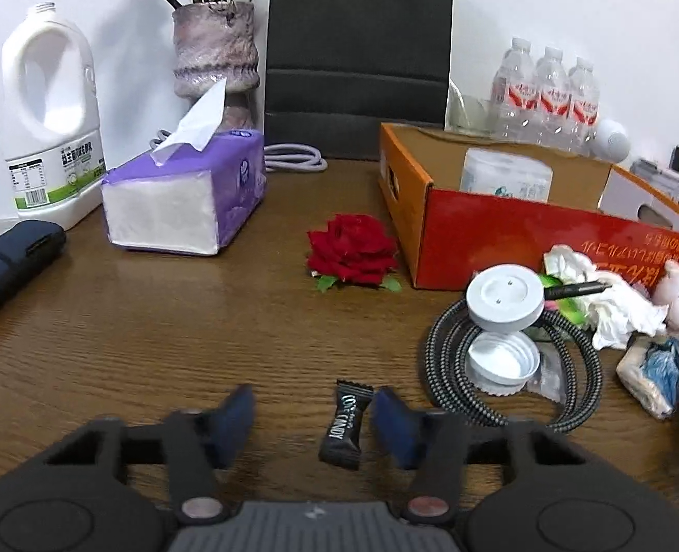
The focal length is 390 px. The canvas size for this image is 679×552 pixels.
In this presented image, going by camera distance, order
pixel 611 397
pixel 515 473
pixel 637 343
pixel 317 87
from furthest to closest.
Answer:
pixel 317 87 > pixel 637 343 > pixel 611 397 > pixel 515 473

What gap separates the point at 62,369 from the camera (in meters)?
0.17

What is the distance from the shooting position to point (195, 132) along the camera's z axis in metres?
0.26

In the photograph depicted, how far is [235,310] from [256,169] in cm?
16.6

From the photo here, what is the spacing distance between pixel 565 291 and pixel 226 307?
19.9cm

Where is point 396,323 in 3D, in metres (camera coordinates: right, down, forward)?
(0.033, 0.027, 0.221)

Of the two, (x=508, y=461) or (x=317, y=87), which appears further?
(x=317, y=87)

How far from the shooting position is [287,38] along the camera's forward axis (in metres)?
0.46

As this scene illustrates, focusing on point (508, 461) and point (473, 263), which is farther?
point (473, 263)

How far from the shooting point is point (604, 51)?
49.8 cm

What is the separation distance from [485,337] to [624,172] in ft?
1.32

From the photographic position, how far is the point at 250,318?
218 mm

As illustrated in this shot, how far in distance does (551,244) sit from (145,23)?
72.8cm

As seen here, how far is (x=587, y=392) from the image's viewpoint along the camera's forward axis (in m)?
0.15

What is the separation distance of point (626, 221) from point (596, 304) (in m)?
0.07

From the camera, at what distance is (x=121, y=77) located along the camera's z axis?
1.917 feet

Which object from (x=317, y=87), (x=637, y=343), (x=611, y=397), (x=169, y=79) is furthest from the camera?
(x=169, y=79)

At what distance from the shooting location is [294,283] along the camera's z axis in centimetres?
25.1

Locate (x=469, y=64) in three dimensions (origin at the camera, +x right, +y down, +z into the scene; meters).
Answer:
(0.223, -0.357, 0.558)

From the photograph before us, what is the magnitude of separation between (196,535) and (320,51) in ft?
1.79

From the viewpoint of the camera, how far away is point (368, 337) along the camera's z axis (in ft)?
0.69

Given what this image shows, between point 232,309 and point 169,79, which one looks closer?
point 232,309

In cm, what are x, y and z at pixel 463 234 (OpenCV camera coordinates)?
(7.5, -2.5, 22.3)
